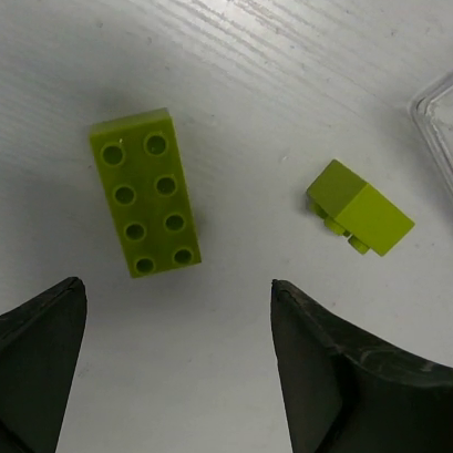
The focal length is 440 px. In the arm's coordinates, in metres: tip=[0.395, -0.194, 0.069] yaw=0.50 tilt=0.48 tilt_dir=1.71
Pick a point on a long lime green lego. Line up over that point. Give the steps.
Long lime green lego: at (146, 192)
Spot straight below the gripper: (164, 246)
Error right in the image ≈ -0.007 m
Error up in the image ≈ 0.024 m
Image right, in the arm's axes = (cos(yaw), sin(yaw)) = (cos(0.50), sin(0.50)) = (0.878, 0.479)
Image up, in the arm's axes = (-sin(yaw), cos(yaw)) = (-0.479, 0.878)
Move = error right × image right + error up × image up = -0.007 × (0.878, 0.479) + 0.024 × (-0.479, 0.878) = (-0.018, 0.018) m
Goal = tip + move = (0.395, -0.194) + (-0.018, 0.018) = (0.377, -0.176) m
Distance to move = √((-0.018)² + 0.018²) = 0.025 m
Lined up to begin with (within 0.02 m)? 0.025 ≥ 0.02, so no
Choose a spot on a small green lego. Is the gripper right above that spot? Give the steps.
Small green lego: at (358, 207)
Spot straight below the gripper: (164, 246)
Error right in the image ≈ 0.074 m
Error up in the image ≈ 0.017 m
Image right, in the arm's axes = (cos(yaw), sin(yaw)) = (cos(0.50), sin(0.50)) = (0.878, 0.479)
Image up, in the arm's axes = (-sin(yaw), cos(yaw)) = (-0.479, 0.878)
Move = error right × image right + error up × image up = 0.074 × (0.878, 0.479) + 0.017 × (-0.479, 0.878) = (0.057, 0.050) m
Goal = tip + move = (0.395, -0.194) + (0.057, 0.050) = (0.452, -0.144) m
Distance to move = √(0.057² + 0.050²) = 0.076 m
Lined up (within 0.02 m)? 0.076 ≥ 0.02, so no
